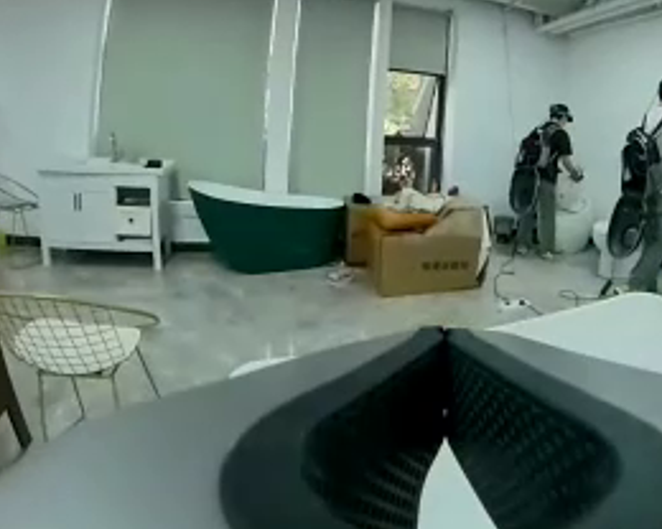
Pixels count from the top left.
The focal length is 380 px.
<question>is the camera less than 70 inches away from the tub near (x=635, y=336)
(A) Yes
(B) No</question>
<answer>(A)</answer>
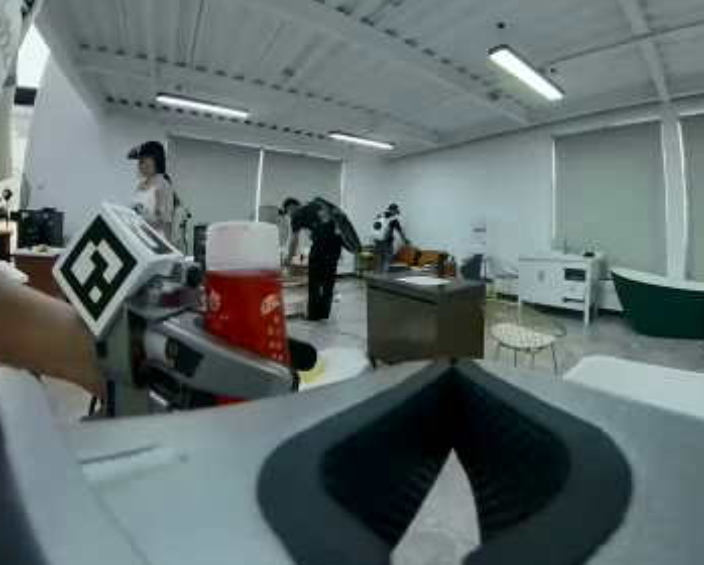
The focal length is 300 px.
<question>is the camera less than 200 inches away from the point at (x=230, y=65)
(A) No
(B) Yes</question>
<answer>(B)</answer>
